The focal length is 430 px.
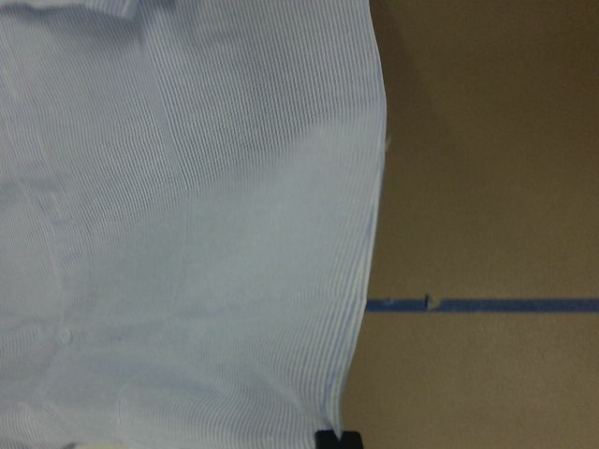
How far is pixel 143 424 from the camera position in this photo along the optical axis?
10.27 inches

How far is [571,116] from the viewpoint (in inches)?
9.96

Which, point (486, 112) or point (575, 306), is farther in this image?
point (575, 306)

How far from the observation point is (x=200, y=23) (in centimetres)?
26.8

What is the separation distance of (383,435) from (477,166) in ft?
0.728

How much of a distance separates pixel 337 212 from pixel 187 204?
110mm

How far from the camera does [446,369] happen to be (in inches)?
12.49

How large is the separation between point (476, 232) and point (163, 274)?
215mm

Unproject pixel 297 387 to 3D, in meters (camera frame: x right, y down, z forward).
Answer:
(-0.002, 0.074, 0.193)

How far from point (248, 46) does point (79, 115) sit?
13.7 cm

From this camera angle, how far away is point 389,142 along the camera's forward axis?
280 millimetres

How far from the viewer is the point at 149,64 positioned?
0.284m

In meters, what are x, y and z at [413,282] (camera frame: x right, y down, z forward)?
(0.079, 0.041, 0.304)

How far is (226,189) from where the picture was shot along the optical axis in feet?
0.940

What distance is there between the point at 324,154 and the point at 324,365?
0.414ft

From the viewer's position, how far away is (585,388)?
299 mm

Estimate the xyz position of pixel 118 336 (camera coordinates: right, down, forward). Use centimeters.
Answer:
(-13.1, 8.1, 31.0)

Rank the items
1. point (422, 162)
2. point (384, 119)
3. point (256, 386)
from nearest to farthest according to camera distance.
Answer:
point (256, 386) → point (384, 119) → point (422, 162)

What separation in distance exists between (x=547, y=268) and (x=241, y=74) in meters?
0.232

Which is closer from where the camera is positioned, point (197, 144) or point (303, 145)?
point (303, 145)

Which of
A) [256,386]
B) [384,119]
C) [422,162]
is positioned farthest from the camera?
[422,162]

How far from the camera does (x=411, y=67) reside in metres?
0.263
